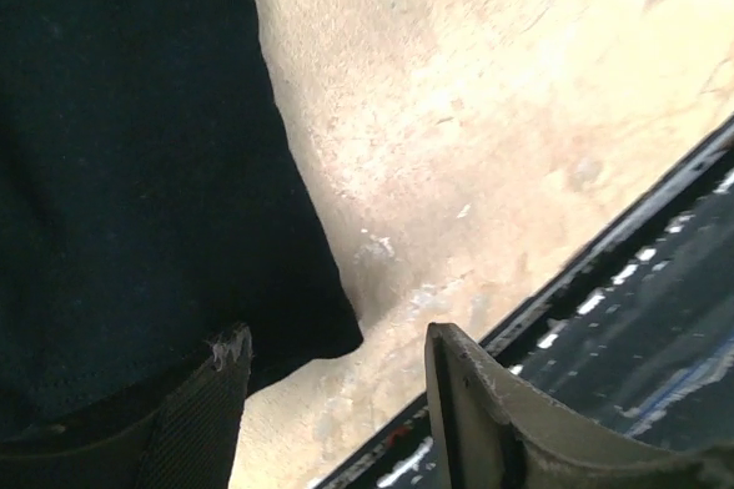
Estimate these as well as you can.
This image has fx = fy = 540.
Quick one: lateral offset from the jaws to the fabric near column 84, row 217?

7 cm left

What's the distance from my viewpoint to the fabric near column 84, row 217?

13 cm

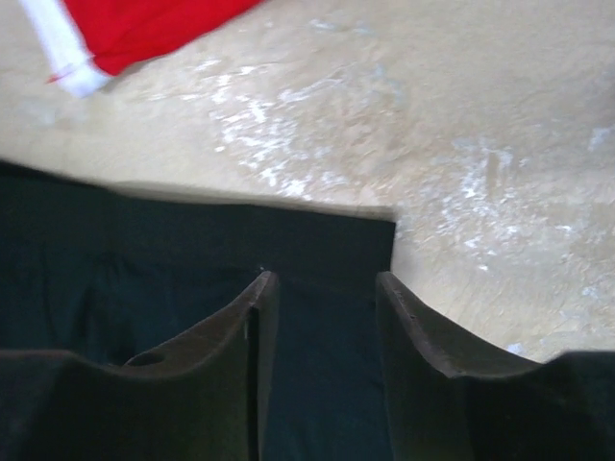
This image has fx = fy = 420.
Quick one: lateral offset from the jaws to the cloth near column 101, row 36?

10 cm left

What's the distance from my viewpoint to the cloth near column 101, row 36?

19 cm

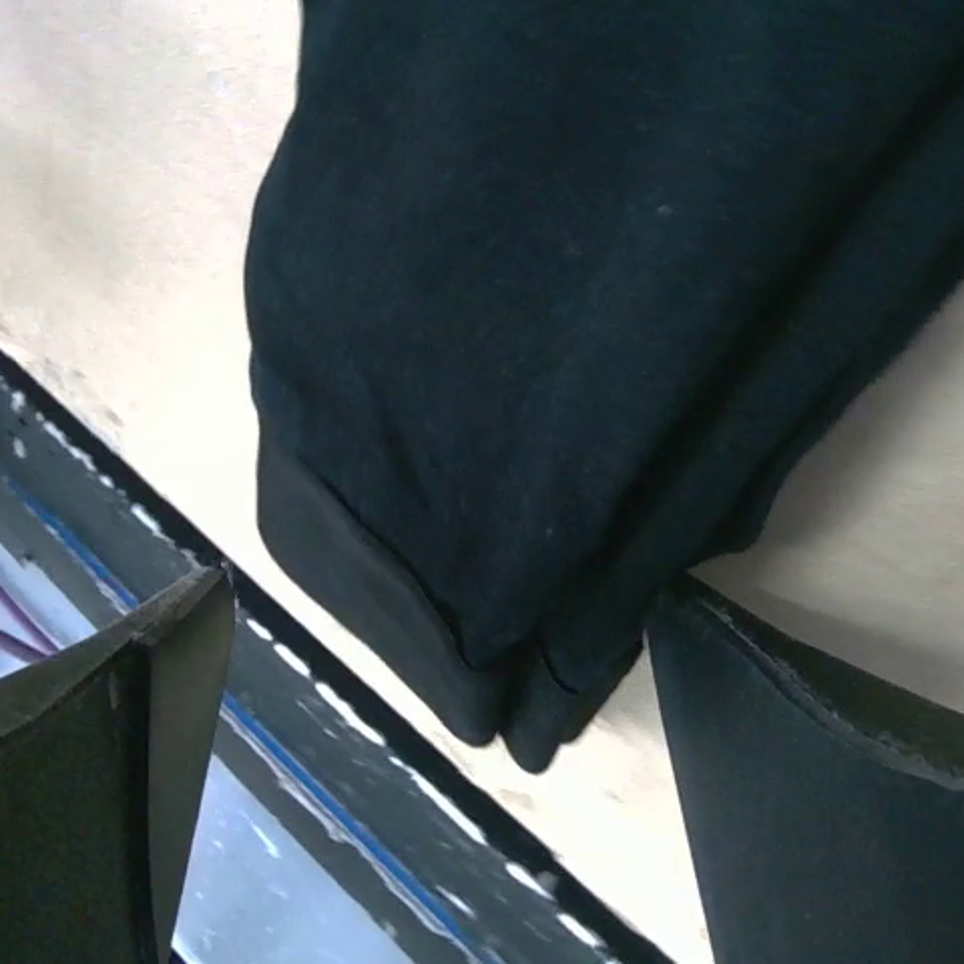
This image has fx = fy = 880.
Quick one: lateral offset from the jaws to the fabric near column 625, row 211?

2 cm right

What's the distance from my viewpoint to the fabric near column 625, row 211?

10 cm

